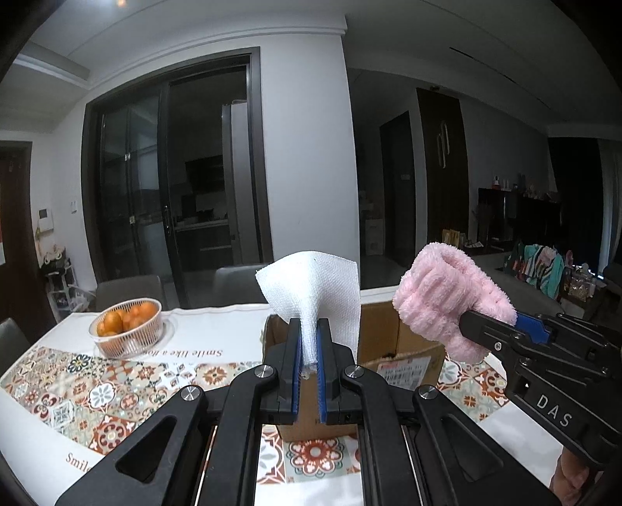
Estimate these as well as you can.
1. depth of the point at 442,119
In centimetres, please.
Around 204.6 cm.
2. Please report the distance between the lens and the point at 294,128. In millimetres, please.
Somewhere near 1328 mm.
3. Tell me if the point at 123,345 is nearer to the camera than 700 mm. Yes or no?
Yes
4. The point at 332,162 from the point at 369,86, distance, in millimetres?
Around 1651 mm.
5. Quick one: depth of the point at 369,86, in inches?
Roughly 83.7 in.
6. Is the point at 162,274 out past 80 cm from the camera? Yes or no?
Yes
